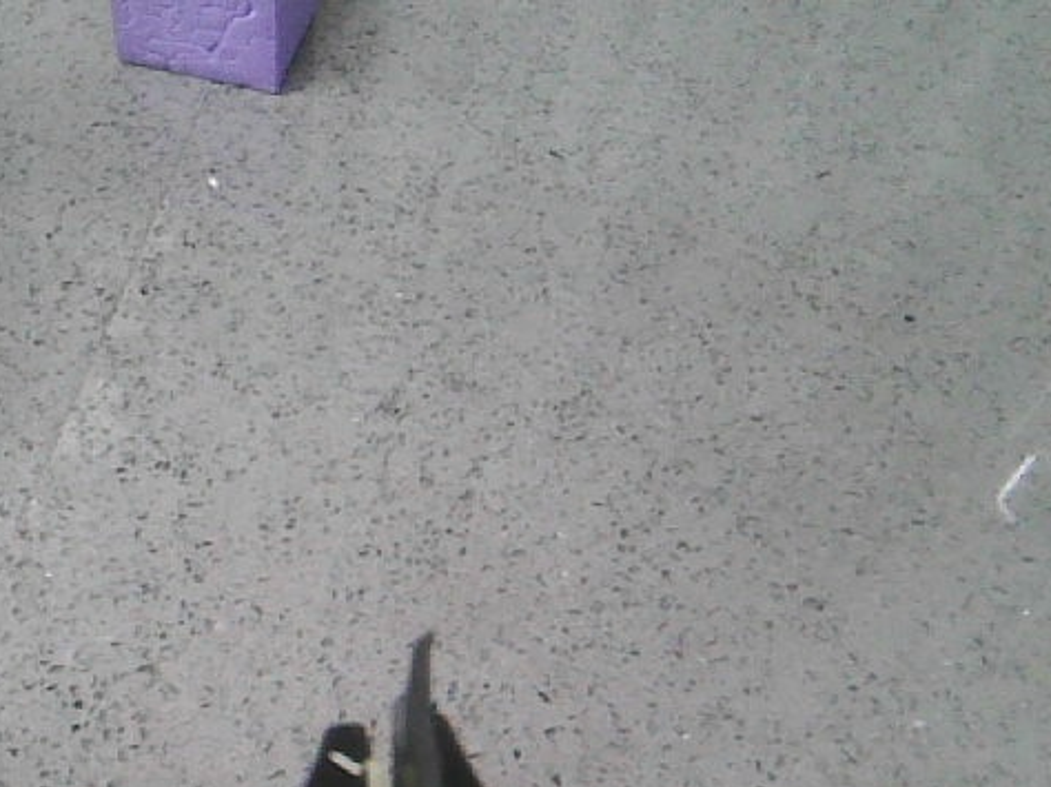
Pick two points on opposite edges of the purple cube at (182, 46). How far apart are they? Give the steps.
Physical span ~ 6.3 cm
Edge pixels: (118, 46), (298, 46)
Apparent span = 298 - 118 = 180 px
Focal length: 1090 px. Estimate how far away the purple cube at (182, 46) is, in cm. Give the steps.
Depth = focal length * physical span / apparent span = 1090 * 6.3 / 180 = 38.1 cm
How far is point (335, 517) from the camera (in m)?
0.28
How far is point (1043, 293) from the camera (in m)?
0.36
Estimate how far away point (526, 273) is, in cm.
34.3
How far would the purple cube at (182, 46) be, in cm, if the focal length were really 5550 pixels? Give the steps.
Depth = focal length * physical span / apparent span = 5550 * 6.3 / 180 = 194.2 cm
